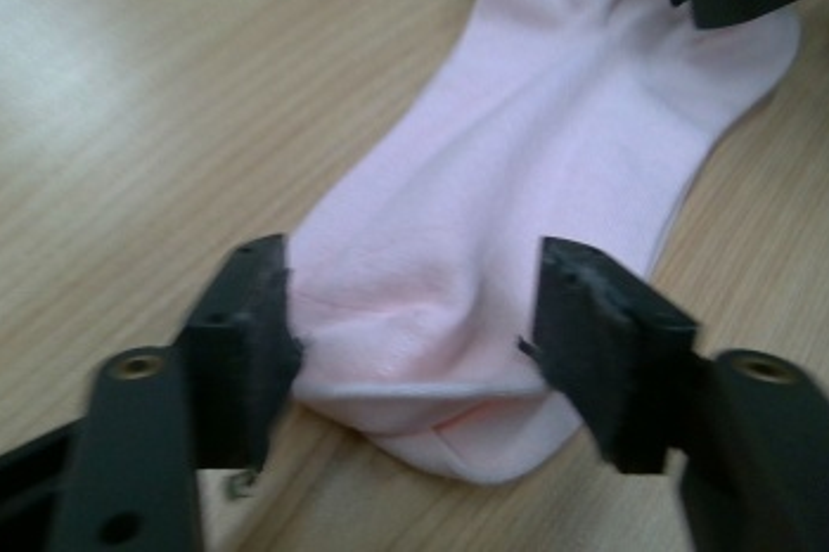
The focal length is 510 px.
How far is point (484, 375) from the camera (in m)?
0.09
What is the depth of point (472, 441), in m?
0.09
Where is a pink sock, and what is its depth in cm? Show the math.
Pixel: (576, 107)
Edge pixels: (403, 124), (650, 269)
Span in the image = sqrt((650 - 403)^2 + (269 - 124)^2) = 286 px
Real span: about 7.3 cm
Distance from the camera = focal length * real span / span in the image = 510 * 7.3 / 286 = 13.0 cm
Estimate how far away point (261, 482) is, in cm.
9.7
